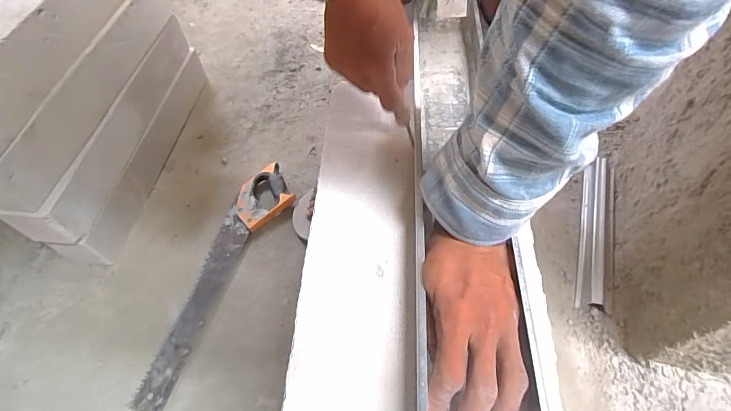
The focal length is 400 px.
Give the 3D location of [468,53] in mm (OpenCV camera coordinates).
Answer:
(127, -188, 502)

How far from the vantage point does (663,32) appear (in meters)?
0.161

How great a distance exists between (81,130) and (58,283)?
0.321 metres

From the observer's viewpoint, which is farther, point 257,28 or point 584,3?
point 257,28

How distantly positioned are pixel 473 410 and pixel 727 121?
564 millimetres

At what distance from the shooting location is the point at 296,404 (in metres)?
0.284

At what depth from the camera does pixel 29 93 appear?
0.597m

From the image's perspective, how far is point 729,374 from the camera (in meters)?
0.628

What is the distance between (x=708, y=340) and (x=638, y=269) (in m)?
0.172

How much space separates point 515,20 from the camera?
0.604 ft

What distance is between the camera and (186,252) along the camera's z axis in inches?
31.63

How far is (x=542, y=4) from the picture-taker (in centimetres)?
17.3

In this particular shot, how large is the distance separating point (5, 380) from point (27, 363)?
0.126 ft

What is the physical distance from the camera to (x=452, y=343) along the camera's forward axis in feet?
0.876

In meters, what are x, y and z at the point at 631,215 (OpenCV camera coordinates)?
(0.478, 0.018, 0.753)

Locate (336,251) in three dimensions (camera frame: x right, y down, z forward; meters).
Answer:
(-0.027, 0.041, 0.356)

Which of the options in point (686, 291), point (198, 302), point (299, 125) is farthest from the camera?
point (299, 125)

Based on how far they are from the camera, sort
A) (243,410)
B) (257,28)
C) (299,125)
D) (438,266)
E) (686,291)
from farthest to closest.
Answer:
(257,28) > (299,125) > (243,410) > (686,291) > (438,266)

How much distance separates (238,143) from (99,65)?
1.111ft

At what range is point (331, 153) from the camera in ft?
1.371

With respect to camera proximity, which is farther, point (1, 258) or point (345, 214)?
point (1, 258)

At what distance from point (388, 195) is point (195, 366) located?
0.516 m

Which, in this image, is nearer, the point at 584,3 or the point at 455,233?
the point at 584,3
